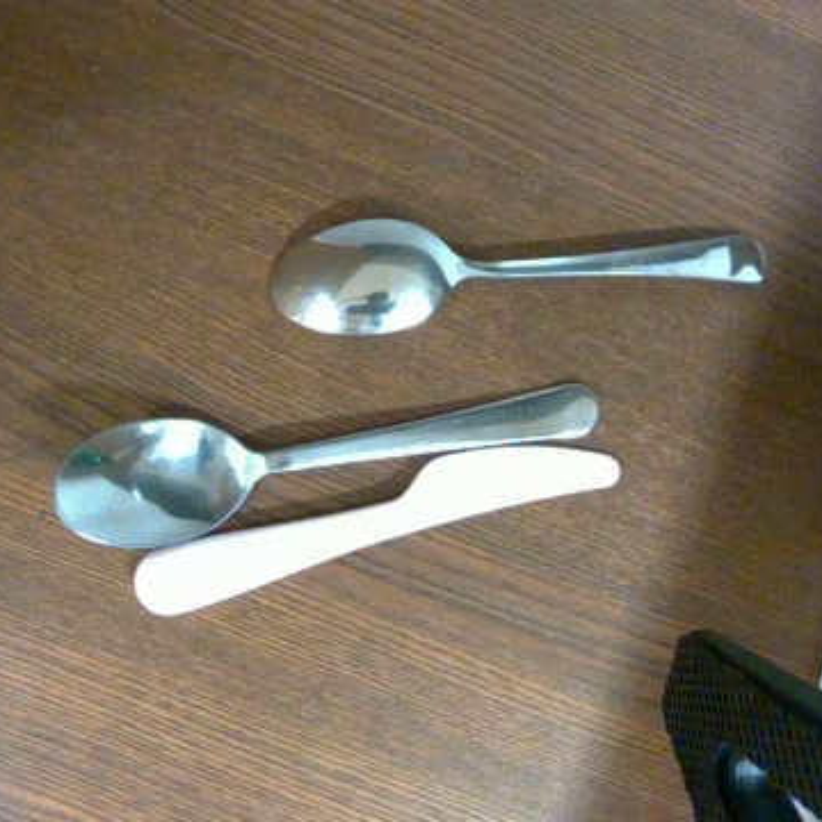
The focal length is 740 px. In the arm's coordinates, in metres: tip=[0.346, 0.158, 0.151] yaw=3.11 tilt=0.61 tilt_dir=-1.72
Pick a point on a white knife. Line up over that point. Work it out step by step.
White knife: pixel (199, 571)
Spot straight below the gripper: (281, 582)
Offset right in the image ≈ -0.028 m
Offset up in the image ≈ 0.003 m
Image right, in the arm's axes = (cos(yaw), sin(yaw)) = (cos(3.11), sin(3.11)) = (-1.000, 0.032)
Image up, in the arm's axes = (-sin(yaw), cos(yaw)) = (-0.032, -1.000)
Move = offset right × image right + offset up × image up = -0.028 × (-1.000, 0.032) + 0.003 × (-0.032, -1.000) = (0.028, -0.004) m
Goal = tip + move = (0.346, 0.158) + (0.028, -0.004) = (0.374, 0.154) m
Distance to move = √(0.028² + (-0.004)²) = 0.028 m
Lined up already (within 0.02 m)? 0.028 ≥ 0.02, so no
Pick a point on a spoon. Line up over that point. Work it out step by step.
Spoon: pixel (361, 281)
Spot straight below the gripper: (281, 582)
Offset right in the image ≈ 0.027 m
Offset up in the image ≈ 0.105 m
Image right, in the arm's axes = (cos(yaw), sin(yaw)) = (cos(3.11), sin(3.11)) = (-1.000, 0.032)
Image up, in the arm's axes = (-sin(yaw), cos(yaw)) = (-0.032, -1.000)
Move = offset right × image right + offset up × image up = 0.027 × (-1.000, 0.032) + 0.105 × (-0.032, -1.000) = (-0.030, -0.104) m
Goal = tip + move = (0.346, 0.158) + (-0.030, -0.104) = (0.316, 0.054) m
Distance to move = √((-0.030)² + (-0.104)²) = 0.108 m
Lined up already (within 0.02 m)? 0.108 ≥ 0.02, so no
